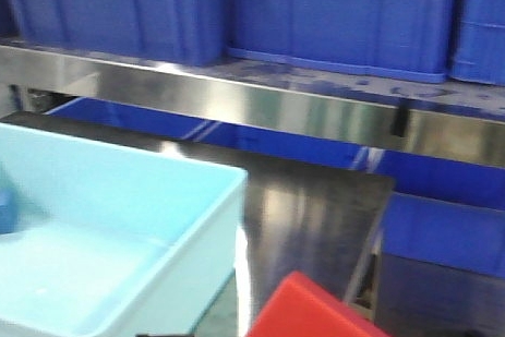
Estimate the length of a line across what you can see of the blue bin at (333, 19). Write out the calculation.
True size ≈ 32.6 cm
Edge pixels: (233, 10), (449, 31)
Apparent size = √((449 - 233)² + (31 - 10)²) = 217 px
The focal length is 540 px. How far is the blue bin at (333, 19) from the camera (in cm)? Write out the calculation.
Distance from the camera = focal length × true size / apparent size = 540 × 32.6 / 217 = 81.1 cm
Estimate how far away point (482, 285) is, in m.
1.17
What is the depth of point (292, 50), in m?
0.84
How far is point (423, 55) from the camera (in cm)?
78.6
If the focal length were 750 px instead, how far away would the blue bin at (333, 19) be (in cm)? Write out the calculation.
Distance from the camera = focal length × true size / apparent size = 750 × 32.6 / 217 = 112.7 cm
